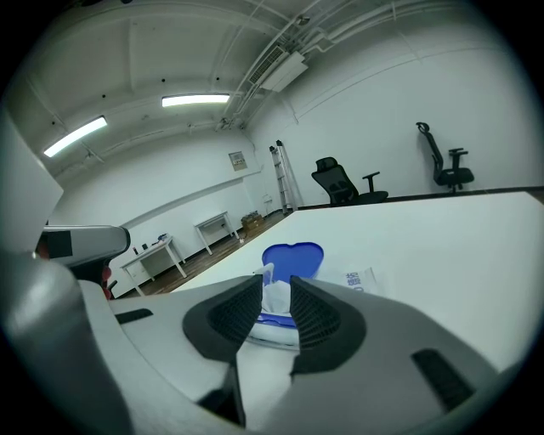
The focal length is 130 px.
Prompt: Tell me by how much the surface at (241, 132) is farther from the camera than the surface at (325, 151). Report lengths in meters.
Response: about 1.23 m

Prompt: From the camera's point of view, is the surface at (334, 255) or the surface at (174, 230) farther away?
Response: the surface at (174, 230)

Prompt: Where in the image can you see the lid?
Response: (292, 258)

